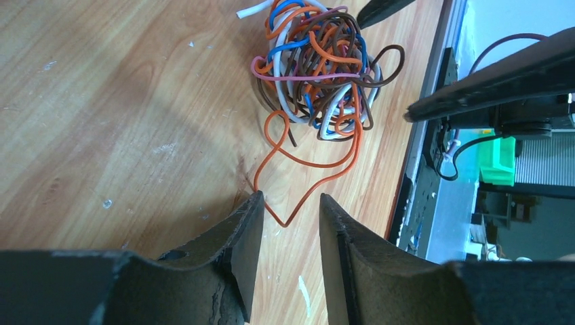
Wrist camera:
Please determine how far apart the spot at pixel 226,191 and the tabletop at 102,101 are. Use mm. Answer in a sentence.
The real-world distance between the spot at pixel 226,191 and the tabletop at 102,101 is approximately 62 mm.
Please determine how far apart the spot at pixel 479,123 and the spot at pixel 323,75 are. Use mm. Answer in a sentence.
The real-world distance between the spot at pixel 479,123 and the spot at pixel 323,75 is approximately 372 mm.
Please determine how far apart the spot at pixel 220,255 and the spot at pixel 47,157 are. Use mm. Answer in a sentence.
The real-world distance between the spot at pixel 220,255 and the spot at pixel 47,157 is approximately 60 mm.
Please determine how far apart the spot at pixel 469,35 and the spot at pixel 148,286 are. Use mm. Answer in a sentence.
The real-world distance between the spot at pixel 469,35 and the spot at pixel 148,286 is approximately 748 mm.
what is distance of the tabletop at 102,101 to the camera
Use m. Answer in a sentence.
The tabletop at 102,101 lies at roughly 0.095 m from the camera.
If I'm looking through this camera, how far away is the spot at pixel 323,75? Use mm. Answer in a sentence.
Along the camera's viewing axis, the spot at pixel 323,75 is 124 mm out.
